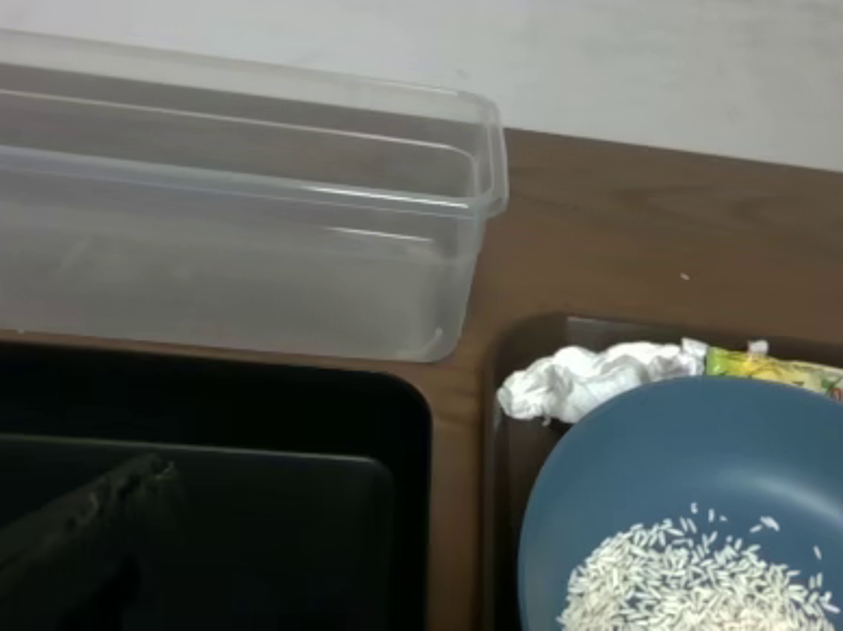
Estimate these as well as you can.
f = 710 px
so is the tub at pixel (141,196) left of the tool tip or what yes
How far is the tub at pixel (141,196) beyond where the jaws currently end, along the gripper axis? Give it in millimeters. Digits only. 198
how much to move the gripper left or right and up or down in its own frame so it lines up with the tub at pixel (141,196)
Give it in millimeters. left: 154, then down: 38
